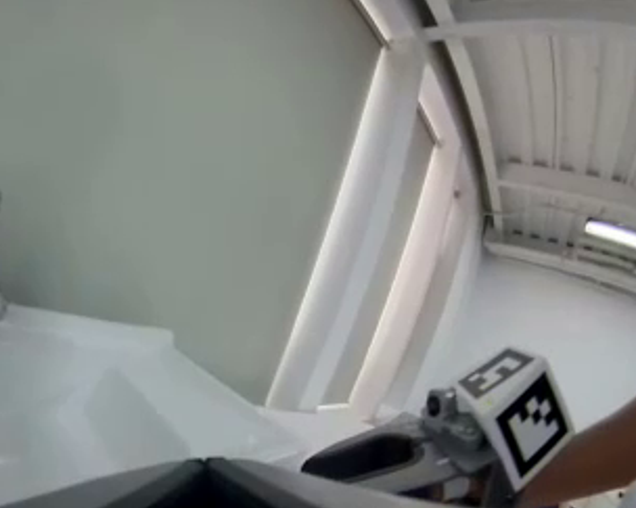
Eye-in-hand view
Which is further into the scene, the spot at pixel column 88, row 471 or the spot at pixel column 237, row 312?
the spot at pixel column 237, row 312

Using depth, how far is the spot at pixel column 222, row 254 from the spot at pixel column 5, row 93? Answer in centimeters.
around 76.7 centimetres

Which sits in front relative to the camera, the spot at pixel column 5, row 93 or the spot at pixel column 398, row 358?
the spot at pixel column 5, row 93

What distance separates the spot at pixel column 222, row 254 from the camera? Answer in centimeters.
around 102.1 centimetres

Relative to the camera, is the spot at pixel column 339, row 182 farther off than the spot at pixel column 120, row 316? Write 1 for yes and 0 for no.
1

